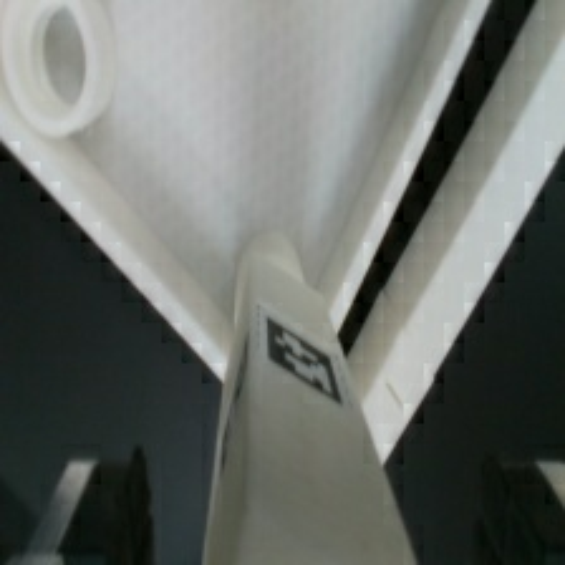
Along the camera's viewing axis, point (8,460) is 8 in out.
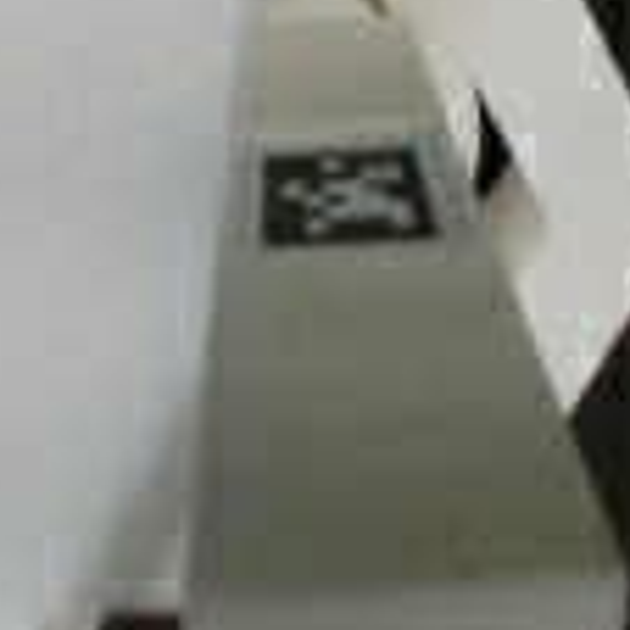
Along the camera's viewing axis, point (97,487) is 8 in out.
